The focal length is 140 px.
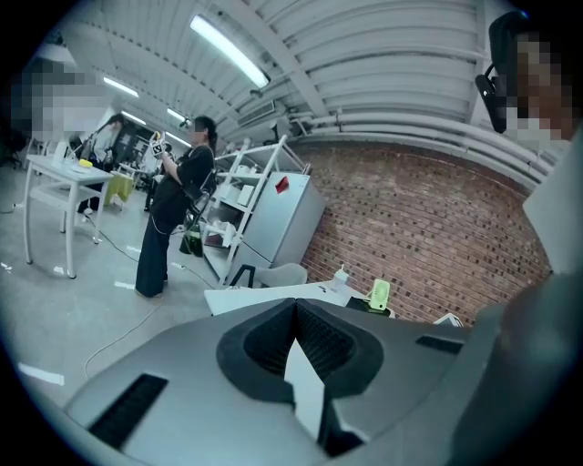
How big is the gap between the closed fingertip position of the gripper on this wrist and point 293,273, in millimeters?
946

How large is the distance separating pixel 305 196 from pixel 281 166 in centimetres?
99.7

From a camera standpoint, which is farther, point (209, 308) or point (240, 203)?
point (240, 203)

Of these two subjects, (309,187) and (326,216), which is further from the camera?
(326,216)

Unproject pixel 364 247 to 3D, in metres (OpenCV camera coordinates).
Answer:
(0.745, 0.164, 1.350)

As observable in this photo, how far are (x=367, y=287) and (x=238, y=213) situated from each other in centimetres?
228.2

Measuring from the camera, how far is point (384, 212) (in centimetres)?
130.5

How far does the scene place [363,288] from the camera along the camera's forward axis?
125.5 cm

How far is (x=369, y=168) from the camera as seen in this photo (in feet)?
4.905

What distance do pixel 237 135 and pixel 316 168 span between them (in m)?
3.096

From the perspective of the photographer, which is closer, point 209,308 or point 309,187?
point 209,308

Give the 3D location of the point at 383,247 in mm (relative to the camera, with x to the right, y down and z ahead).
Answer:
(908, 158, 1243)

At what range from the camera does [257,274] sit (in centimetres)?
106.6

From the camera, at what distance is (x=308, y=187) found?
122.4 centimetres

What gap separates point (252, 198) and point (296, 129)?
154.2 cm

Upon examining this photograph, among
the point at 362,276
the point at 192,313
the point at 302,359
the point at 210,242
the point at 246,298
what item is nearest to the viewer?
the point at 302,359

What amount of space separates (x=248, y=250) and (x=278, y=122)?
211.7 centimetres

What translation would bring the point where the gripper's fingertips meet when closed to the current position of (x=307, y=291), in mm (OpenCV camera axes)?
(66, 281, 615)

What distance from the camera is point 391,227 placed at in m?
1.240

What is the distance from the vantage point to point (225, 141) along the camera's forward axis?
152.86 inches

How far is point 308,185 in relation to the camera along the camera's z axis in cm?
121.2

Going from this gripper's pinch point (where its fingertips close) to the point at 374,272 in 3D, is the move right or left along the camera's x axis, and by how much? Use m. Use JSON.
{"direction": "right", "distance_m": 0.800}

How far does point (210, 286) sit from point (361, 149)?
8.638ft

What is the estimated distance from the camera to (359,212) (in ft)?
4.801

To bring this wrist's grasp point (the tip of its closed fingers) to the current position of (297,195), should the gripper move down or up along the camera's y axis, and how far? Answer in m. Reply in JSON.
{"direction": "up", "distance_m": 0.377}

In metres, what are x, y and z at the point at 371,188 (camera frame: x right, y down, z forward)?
(0.895, -0.497, 1.438)

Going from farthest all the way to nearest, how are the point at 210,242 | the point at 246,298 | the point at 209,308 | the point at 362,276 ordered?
the point at 210,242, the point at 362,276, the point at 246,298, the point at 209,308
